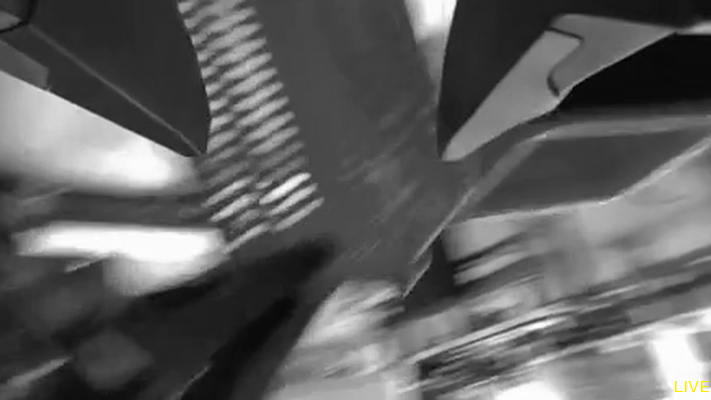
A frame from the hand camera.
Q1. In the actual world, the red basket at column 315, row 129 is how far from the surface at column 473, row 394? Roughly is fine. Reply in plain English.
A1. The straight-line distance between the red basket at column 315, row 129 and the surface at column 473, row 394 is 3.7 meters.

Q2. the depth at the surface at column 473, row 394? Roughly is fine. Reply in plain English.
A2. The z-distance from the camera to the surface at column 473, row 394 is 3.5 meters.

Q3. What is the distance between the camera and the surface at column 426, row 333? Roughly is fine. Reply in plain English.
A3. The distance from the camera to the surface at column 426, row 333 is 3.7 meters.

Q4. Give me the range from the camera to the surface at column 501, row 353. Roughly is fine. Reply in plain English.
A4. In this image, the depth of the surface at column 501, row 353 is roughly 3.5 meters.

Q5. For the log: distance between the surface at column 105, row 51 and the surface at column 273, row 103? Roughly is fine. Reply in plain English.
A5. The actual distance between the surface at column 105, row 51 and the surface at column 273, row 103 is close to 0.1 meters.

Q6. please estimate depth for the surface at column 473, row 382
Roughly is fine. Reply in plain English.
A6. The camera is separated from the surface at column 473, row 382 by 3.5 meters.

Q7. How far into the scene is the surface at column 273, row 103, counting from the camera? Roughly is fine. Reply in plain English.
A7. From the viewpoint of this photo, the surface at column 273, row 103 is 0.2 meters away.

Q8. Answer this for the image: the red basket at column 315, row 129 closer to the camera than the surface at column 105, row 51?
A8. no

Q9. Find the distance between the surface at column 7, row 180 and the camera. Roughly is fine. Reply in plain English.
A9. The surface at column 7, row 180 is at a depth of 0.6 meters.

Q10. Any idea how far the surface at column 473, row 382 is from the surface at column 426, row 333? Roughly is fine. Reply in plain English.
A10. From the surface at column 473, row 382 to the surface at column 426, row 333 it is 0.5 meters.

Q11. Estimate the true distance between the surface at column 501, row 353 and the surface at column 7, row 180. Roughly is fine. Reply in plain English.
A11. The distance separating the surface at column 501, row 353 and the surface at column 7, row 180 is roughly 3.4 meters.

